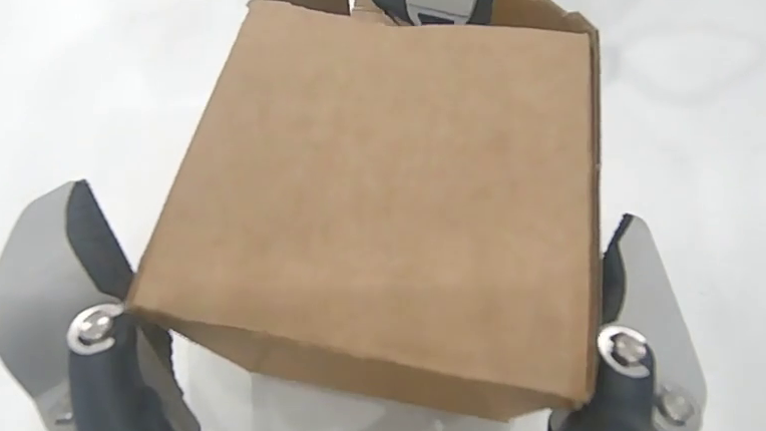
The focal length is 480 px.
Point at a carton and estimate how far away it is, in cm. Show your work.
Pixel: (379, 176)
Edges: (171, 185), (597, 232)
Apparent size = √((597 − 171)² + (232 − 185)²) = 429 px
Physical size ≈ 8.4 cm
Depth = focal length × physical size / apparent size = 480 × 8.4 / 429 = 9.4 cm
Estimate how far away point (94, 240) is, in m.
0.093
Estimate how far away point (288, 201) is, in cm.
9.4
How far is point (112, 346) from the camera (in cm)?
7.7
